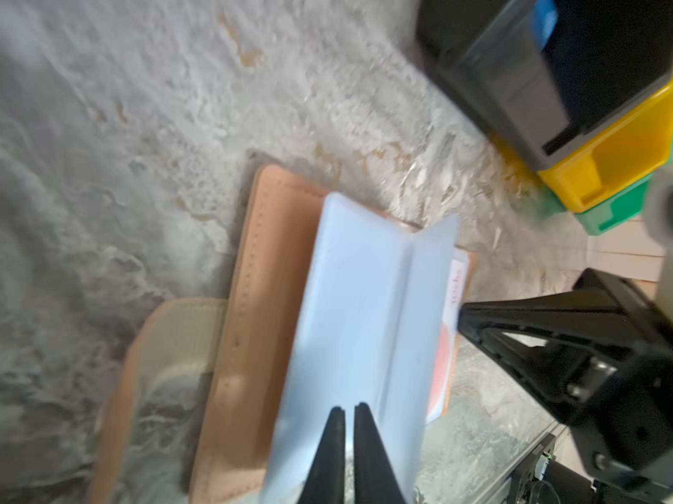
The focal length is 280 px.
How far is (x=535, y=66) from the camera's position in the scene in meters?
0.11

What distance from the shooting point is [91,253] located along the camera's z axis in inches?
2.75

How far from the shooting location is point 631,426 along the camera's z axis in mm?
126

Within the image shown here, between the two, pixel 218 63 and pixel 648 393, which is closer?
pixel 218 63

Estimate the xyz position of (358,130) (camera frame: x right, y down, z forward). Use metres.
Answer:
(0.009, -0.046, 0.115)

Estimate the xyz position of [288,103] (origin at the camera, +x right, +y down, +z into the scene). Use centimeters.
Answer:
(-1.6, -4.6, 9.6)

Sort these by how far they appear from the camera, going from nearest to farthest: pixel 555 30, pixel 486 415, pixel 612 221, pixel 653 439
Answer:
pixel 653 439 < pixel 555 30 < pixel 486 415 < pixel 612 221

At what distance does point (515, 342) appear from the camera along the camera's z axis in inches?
6.39

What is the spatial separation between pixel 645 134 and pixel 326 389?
307 mm

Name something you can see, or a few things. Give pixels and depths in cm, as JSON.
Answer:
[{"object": "lifted empty sleeve", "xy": [369, 305], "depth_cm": 11.8}]

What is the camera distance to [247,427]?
0.10 m

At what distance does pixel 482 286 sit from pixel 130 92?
0.722ft

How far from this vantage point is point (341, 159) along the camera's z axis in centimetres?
11.2

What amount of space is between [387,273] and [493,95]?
3.31 inches

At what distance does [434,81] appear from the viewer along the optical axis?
5.60 inches

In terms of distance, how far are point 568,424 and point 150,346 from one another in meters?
0.20

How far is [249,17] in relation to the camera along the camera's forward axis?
0.279 feet

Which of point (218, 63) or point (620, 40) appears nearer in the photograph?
point (218, 63)
